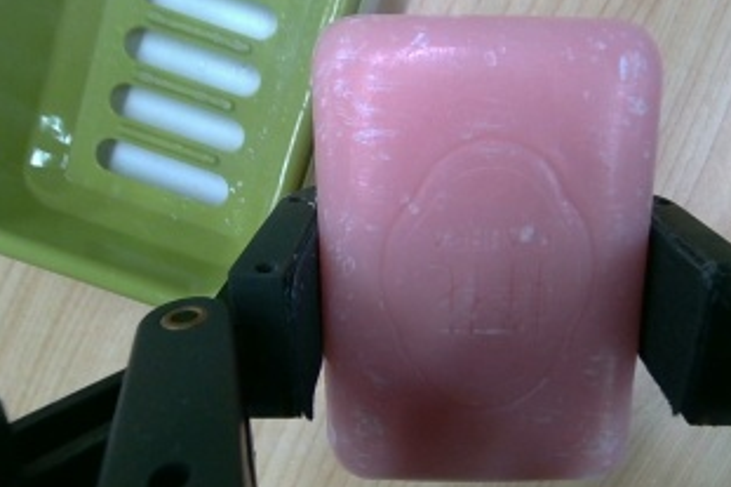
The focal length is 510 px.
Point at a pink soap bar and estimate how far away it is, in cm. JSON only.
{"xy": [485, 116], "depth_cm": 6.3}
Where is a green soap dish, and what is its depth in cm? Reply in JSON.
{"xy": [125, 151], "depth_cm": 15.2}
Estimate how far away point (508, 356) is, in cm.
7.1
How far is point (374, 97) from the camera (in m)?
0.063
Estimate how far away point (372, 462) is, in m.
0.075
